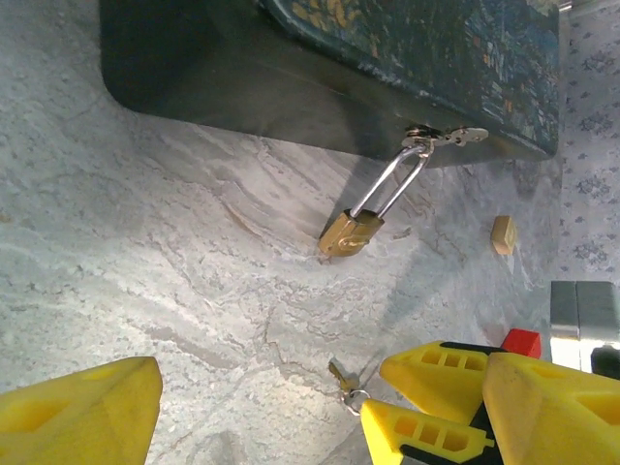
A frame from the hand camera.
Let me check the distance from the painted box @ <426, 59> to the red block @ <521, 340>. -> It's about 38.7 cm.
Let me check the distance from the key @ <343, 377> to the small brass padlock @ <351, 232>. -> It's about 8.9 cm.
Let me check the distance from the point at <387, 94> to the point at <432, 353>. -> It's about 13.7 cm.
